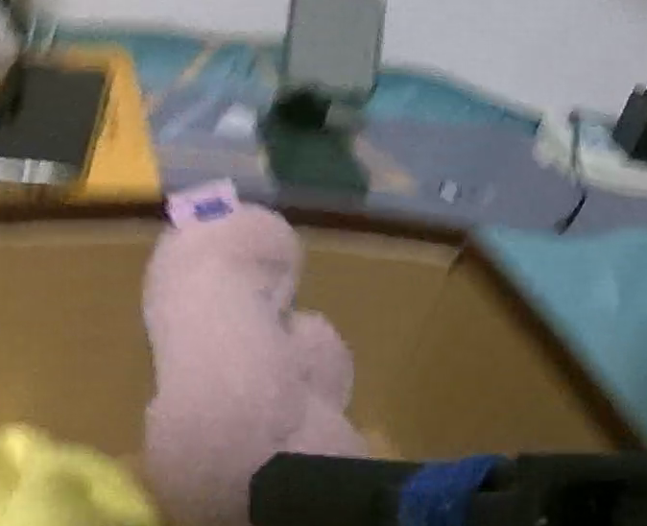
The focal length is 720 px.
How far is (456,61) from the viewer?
1.997 feet

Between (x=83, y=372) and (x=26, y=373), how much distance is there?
0.019m

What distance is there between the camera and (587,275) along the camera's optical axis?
45.2 cm

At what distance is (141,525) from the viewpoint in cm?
20.0

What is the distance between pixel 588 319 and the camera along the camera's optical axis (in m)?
0.416

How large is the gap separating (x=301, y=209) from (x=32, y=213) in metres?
0.086

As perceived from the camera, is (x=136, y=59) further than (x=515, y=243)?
Yes

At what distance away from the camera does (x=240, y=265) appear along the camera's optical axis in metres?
0.138

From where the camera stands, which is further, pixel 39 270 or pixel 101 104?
pixel 101 104

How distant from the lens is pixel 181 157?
0.448 m

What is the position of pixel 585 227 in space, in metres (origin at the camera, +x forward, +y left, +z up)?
(0.520, -0.198, 0.031)

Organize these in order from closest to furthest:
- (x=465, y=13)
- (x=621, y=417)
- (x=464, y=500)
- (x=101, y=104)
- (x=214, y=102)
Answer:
(x=464, y=500)
(x=621, y=417)
(x=101, y=104)
(x=214, y=102)
(x=465, y=13)

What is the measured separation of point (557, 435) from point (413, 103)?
44.4 cm

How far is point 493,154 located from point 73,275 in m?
0.452

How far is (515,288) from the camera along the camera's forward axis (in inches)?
9.18

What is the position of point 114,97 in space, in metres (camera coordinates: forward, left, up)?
(0.469, 0.143, 0.117)

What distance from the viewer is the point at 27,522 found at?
0.544 feet

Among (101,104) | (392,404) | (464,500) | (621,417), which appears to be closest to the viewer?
(464,500)

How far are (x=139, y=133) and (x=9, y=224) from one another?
10.09 inches

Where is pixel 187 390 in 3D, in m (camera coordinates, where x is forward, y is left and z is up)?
(0.124, 0.024, -0.022)

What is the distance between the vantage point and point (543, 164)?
0.604 m

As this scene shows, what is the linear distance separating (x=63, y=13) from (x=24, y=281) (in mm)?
377
